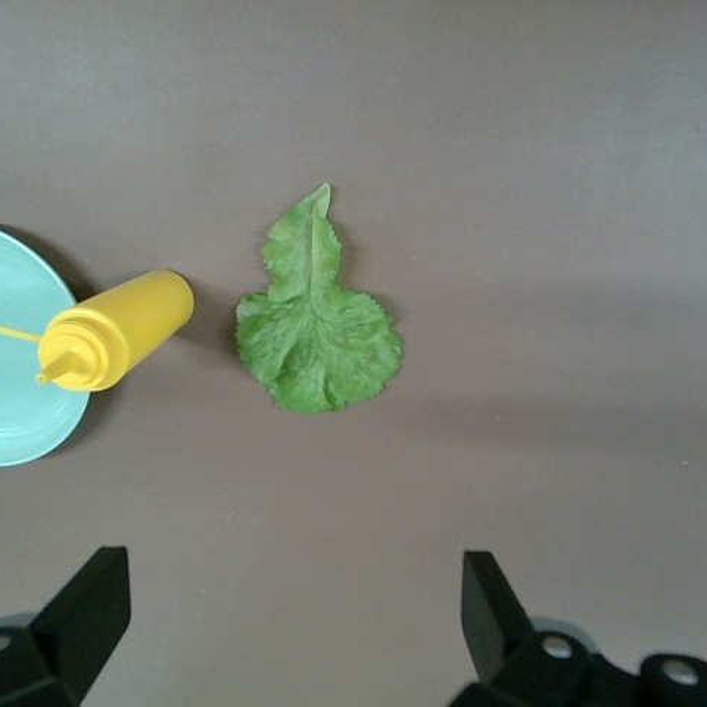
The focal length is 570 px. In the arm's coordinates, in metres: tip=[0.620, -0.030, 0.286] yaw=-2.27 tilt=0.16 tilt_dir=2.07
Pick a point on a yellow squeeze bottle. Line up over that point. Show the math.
Yellow squeeze bottle: pixel (96, 339)
Going straight down, the gripper lands at: (341, 338)
Gap right in the picture ≈ -0.122 m
Gap up in the picture ≈ 0.032 m
Picture right, in the arm's axes = (cos(yaw), sin(yaw)) = (cos(-2.27), sin(-2.27)) = (-0.644, -0.765)
Picture up, in the arm's axes = (-sin(yaw), cos(yaw)) = (0.765, -0.644)
Move = gap right * picture right + gap up * picture up = -0.122 * (-0.644, -0.765) + 0.032 * (0.765, -0.644) = (0.103, 0.073) m
New position = tip + move = (0.620, -0.030) + (0.103, 0.073) = (0.723, 0.043) m
Distance to move = sqrt(0.103^2 + 0.073^2) = 0.126 m
Lined up before moving (within 0.02 m)? 0.126 >= 0.02, so no
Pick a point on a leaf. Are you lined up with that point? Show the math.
Leaf: pixel (315, 339)
Going straight down, the gripper lands at: (341, 338)
Gap right in the picture ≈ -0.020 m
Gap up in the picture ≈ -0.001 m
Picture right, in the arm's axes = (cos(yaw), sin(yaw)) = (cos(-2.27), sin(-2.27)) = (-0.644, -0.765)
Picture up, in the arm's axes = (-sin(yaw), cos(yaw)) = (0.765, -0.644)
Move = gap right * picture right + gap up * picture up = -0.020 * (-0.644, -0.765) + (-0.001) * (0.765, -0.644) = (0.012, 0.016) m
New position = tip + move = (0.620, -0.030) + (0.012, 0.016) = (0.632, -0.014) m
Distance to move = sqrt(0.012^2 + 0.016^2) = 0.02000 m
Lined up (within 0.02 m)? 0.02000 >= 0.02, so no
